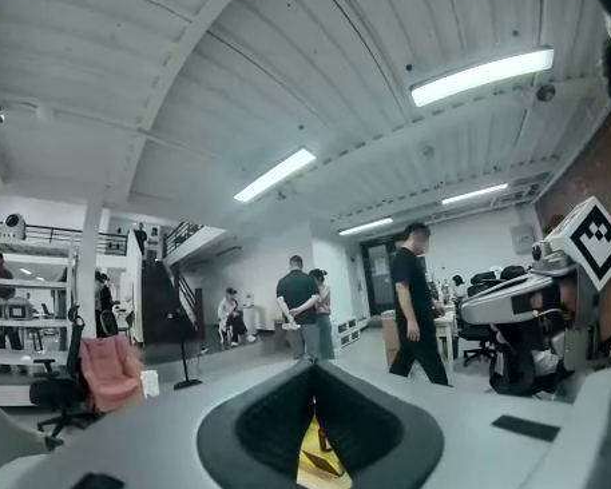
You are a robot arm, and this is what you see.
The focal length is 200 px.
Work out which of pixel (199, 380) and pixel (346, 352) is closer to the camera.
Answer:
Out of pixel (199, 380) and pixel (346, 352), closest to the camera is pixel (199, 380).
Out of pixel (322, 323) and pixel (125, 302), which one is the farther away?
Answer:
For pixel (322, 323) versus pixel (125, 302), the deeper object is pixel (125, 302).
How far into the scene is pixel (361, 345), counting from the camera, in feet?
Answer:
The camera's distance to pixel (361, 345) comes out to 12.7 feet.
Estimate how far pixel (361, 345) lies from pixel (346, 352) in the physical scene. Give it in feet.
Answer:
In the real scene, pixel (346, 352) and pixel (361, 345) are separated by 1.5 feet, point to point.
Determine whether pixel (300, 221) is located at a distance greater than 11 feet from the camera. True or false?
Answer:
true
